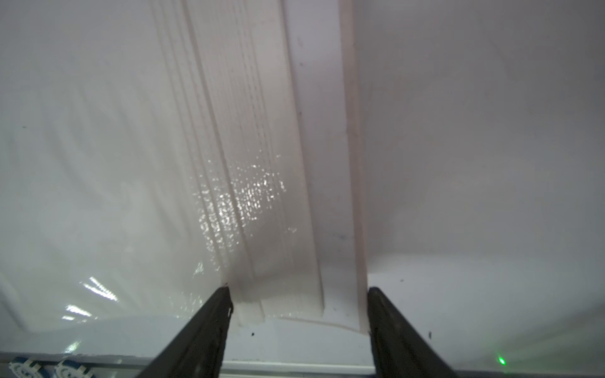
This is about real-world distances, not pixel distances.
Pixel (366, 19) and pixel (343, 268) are 0.112 m apart.
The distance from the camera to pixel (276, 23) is 0.082 m.
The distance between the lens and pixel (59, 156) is 0.096 m.
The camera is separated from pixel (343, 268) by 0.122 m.
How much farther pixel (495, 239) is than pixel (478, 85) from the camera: 0.022 m.
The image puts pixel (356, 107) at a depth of 0.092 m.
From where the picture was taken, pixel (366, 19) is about 0.080 m away.
